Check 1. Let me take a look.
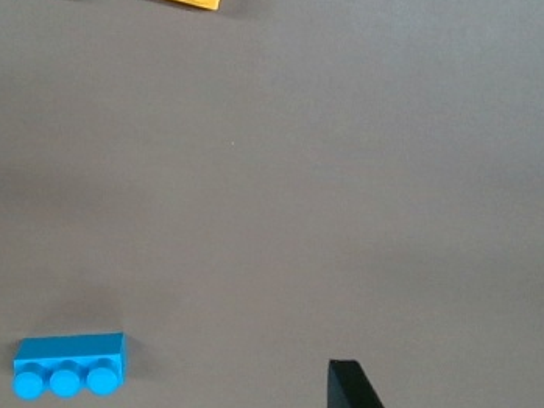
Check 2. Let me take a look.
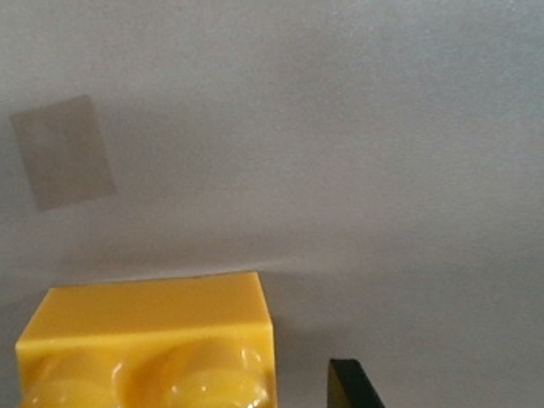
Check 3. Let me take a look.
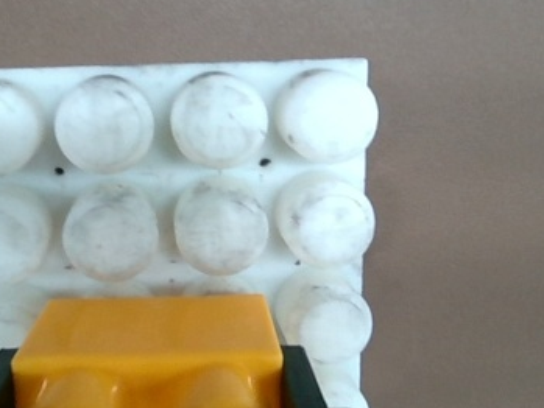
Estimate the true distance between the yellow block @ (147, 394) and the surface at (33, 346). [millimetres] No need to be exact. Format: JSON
{"result_mm": 30}
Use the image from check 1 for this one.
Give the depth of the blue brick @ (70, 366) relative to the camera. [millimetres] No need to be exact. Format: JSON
{"result_mm": 520}
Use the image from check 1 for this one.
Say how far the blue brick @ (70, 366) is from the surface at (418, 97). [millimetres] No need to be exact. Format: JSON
{"result_mm": 380}
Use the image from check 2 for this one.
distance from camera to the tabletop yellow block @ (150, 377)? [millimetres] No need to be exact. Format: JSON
{"result_mm": 145}
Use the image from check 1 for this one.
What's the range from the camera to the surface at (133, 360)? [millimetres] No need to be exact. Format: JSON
{"result_mm": 570}
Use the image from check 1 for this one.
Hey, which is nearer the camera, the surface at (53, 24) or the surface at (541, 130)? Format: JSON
{"result": "surface at (53, 24)"}
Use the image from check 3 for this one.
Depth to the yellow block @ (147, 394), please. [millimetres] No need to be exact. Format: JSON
{"result_mm": 137}
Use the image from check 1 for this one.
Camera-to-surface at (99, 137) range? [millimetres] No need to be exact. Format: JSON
{"result_mm": 500}
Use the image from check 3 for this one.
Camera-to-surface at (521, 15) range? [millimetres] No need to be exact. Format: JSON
{"result_mm": 196}
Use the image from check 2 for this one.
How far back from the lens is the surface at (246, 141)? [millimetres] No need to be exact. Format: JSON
{"result_mm": 173}
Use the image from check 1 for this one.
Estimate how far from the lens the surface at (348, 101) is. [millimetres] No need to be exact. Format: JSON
{"result_mm": 526}
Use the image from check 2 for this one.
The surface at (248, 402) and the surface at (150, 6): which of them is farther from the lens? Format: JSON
{"result": "surface at (150, 6)"}
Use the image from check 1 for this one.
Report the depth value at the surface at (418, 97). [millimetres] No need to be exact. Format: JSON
{"result_mm": 534}
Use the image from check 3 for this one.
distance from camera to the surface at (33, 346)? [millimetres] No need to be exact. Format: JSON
{"result_mm": 140}
